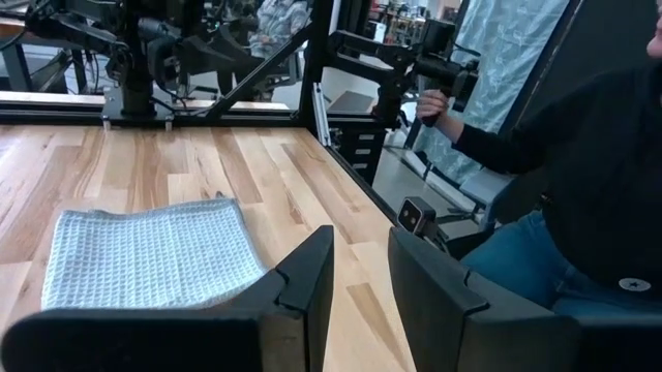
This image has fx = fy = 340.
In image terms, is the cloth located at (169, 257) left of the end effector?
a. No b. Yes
b

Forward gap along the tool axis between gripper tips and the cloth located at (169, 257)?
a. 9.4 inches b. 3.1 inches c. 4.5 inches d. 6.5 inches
a

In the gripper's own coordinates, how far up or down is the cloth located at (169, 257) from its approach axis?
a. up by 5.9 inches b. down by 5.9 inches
b

